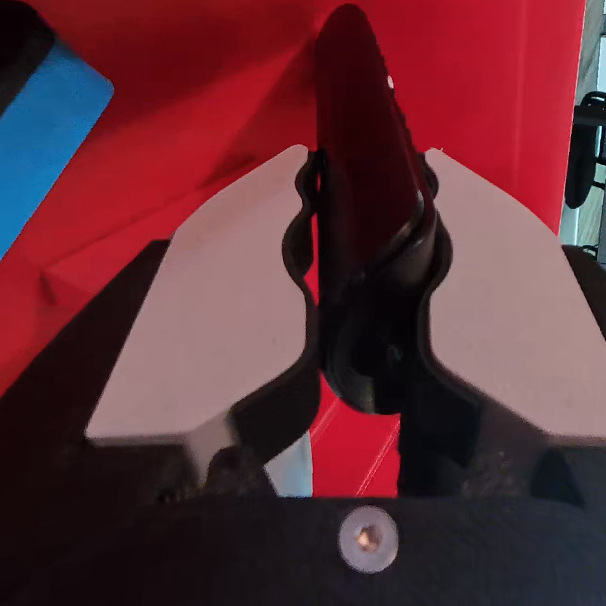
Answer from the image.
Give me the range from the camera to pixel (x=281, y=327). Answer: 3.2 inches
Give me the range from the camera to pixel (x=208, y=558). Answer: 2.2 inches
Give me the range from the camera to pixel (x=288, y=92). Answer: 8.3 inches
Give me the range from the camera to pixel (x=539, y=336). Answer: 3.0 inches
